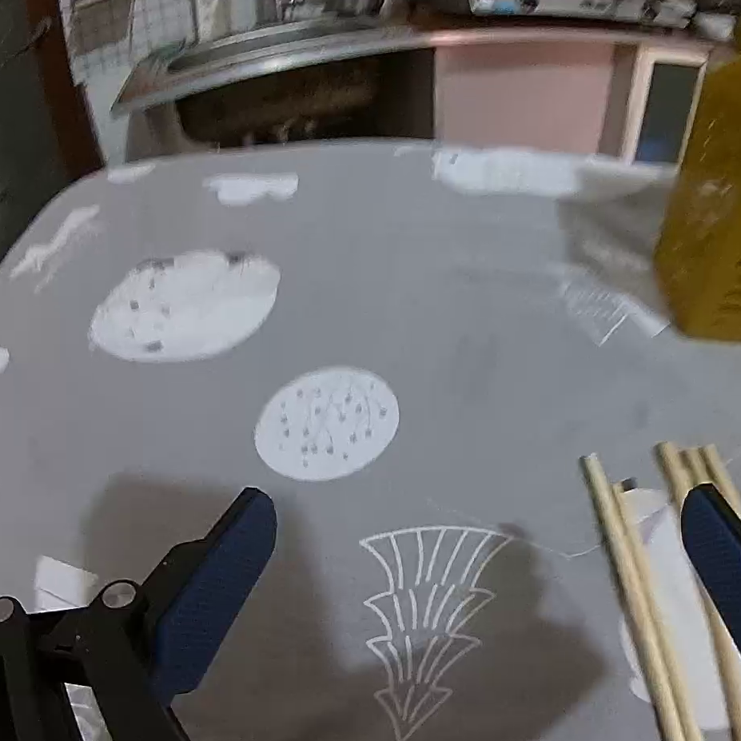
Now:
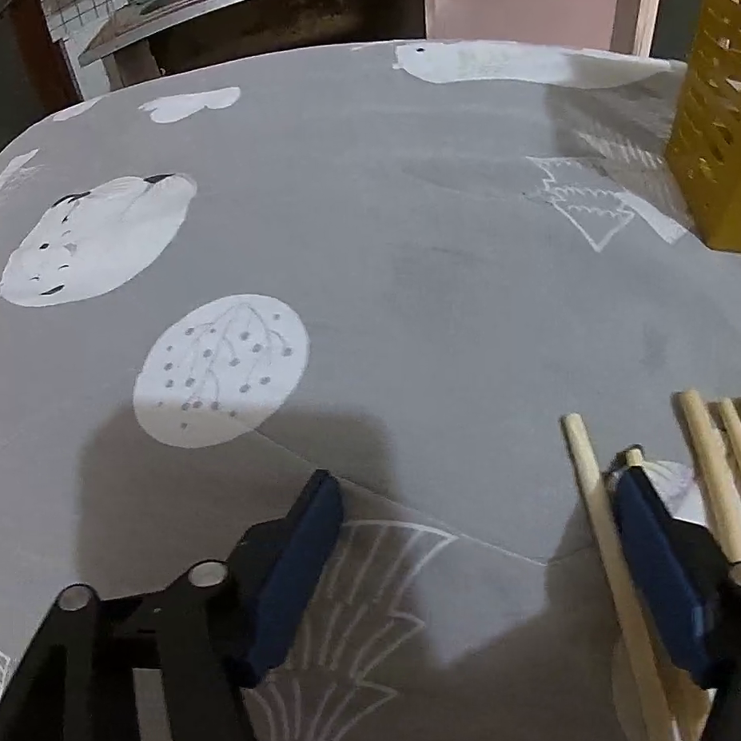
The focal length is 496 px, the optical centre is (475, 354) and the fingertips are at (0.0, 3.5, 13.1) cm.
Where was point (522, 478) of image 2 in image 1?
[553, 499]
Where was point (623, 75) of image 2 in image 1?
[621, 187]
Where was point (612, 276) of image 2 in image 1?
[612, 362]
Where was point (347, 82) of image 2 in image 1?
[392, 186]
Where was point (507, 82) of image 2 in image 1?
[526, 195]
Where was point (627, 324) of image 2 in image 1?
[621, 396]
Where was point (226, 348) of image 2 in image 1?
[334, 408]
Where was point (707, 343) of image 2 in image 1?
[679, 409]
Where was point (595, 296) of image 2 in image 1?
[599, 376]
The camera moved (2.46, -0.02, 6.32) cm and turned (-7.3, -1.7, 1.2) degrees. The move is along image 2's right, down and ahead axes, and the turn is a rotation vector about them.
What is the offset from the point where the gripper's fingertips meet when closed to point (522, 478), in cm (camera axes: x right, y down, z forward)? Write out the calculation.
Match in image 1: (553, 499)
Lens distortion: too large to triangulate
Estimated depth ≈ 12.3 cm
Right of the camera = (x − centre x) × depth ÷ focal length = (522 − 475) × 12.3 ÷ 496 = 1.2 cm
Down from the camera = (y − centre y) × depth ÷ focal length = (478 − 354) × 12.3 ÷ 496 = 3.1 cm
From the fingertips = (right, down, depth) − fingertips = (1.2, 3.1, 12.3) − (0.0, 3.5, 13.1) = (1.2, -0.4, -0.8) cm
Between the fingers? yes
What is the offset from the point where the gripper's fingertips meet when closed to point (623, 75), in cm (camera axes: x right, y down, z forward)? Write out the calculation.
Match in image 1: (621, 187)
Lens distortion: too large to triangulate
Estimated depth ≈ 25.9 cm
Right of the camera ≈ 9.1 cm
Down from the camera ≈ -17.1 cm
From the fingertips = (right, down, depth) − fingertips = (9.1, -17.1, 25.9) − (0.0, 3.5, 13.1) = (9.1, -20.6, 12.8) cm
Between the fingers? no
